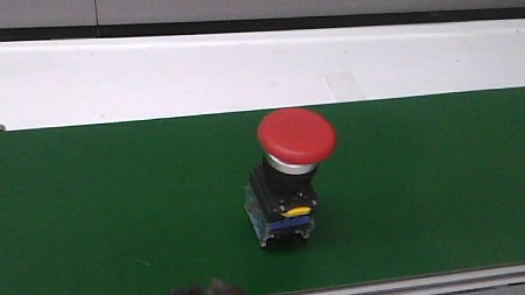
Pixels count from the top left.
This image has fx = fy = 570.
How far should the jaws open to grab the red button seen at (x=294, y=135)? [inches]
1.4 inches.
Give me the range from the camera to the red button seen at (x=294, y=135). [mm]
275 millimetres.
